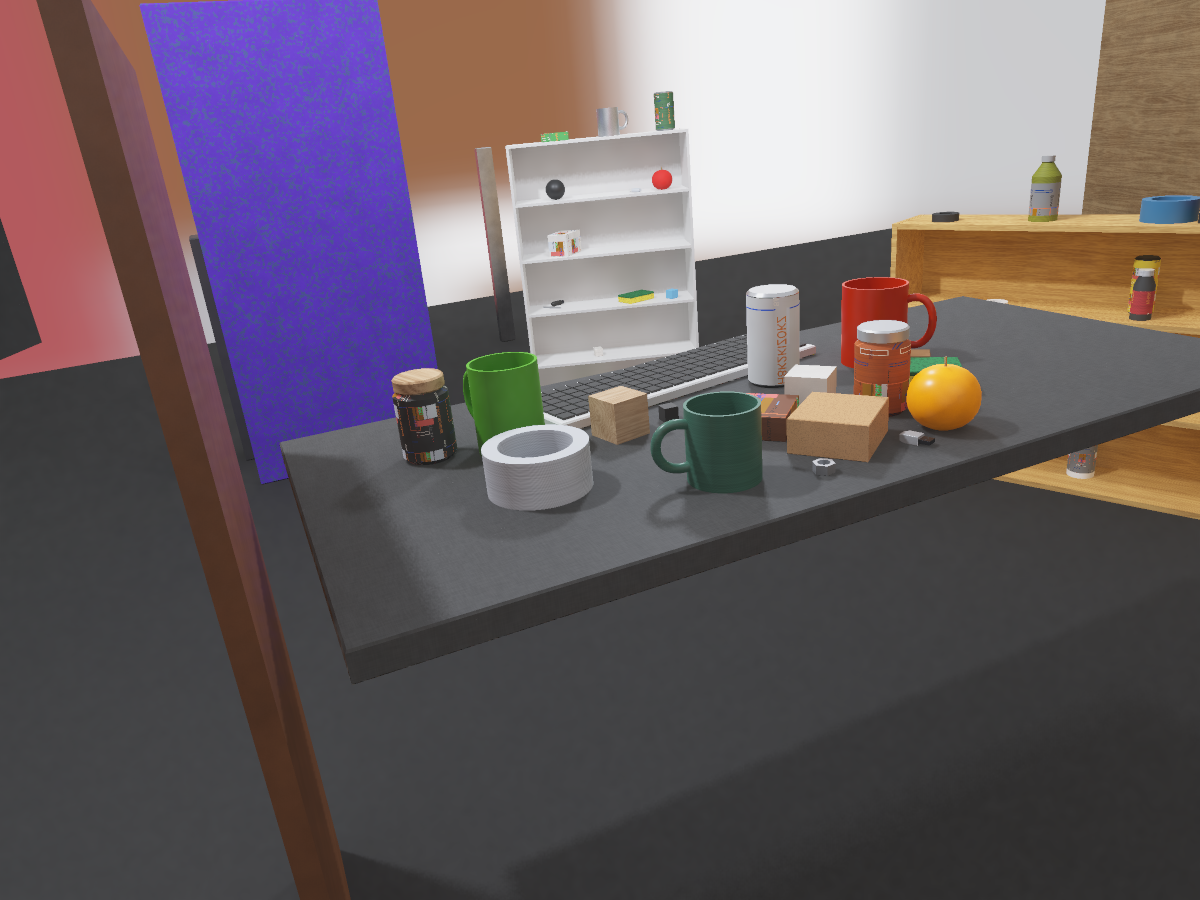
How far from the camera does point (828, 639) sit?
168.4 cm

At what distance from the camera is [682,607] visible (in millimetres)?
1840

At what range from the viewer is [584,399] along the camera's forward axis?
1060mm

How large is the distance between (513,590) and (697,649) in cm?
109.2

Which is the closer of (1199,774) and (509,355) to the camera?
(509,355)

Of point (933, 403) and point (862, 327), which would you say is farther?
point (862, 327)

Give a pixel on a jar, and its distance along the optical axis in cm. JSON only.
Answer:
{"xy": [424, 416], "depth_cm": 91.8}

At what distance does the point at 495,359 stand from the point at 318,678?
103.8 centimetres

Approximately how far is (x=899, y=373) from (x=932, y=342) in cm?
33.1

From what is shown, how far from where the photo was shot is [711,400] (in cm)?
84.5

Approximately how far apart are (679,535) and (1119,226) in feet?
5.621

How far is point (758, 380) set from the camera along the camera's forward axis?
1.092m

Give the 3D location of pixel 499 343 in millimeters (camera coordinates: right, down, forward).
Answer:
(-505, -535, 4263)

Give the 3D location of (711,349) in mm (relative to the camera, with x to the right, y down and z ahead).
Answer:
(161, -145, 1228)

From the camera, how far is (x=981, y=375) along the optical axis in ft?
3.488

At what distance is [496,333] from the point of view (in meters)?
4.478

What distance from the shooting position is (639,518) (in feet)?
2.531

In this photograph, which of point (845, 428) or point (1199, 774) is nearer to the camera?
point (845, 428)
